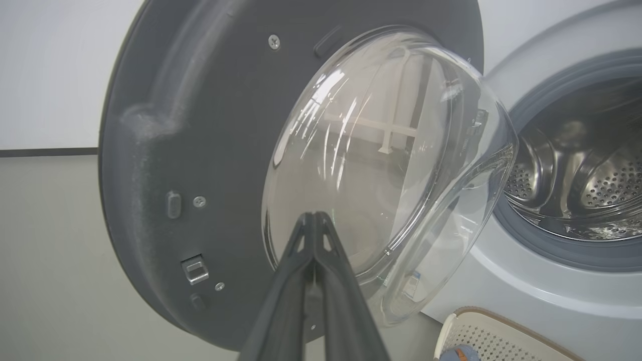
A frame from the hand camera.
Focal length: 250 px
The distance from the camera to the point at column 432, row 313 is 0.58 m.
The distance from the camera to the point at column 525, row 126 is 0.35 m.
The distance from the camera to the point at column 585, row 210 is 0.37 m.
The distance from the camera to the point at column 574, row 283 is 0.39 m.
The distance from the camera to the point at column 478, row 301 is 0.50 m.
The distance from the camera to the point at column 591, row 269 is 0.37 m.
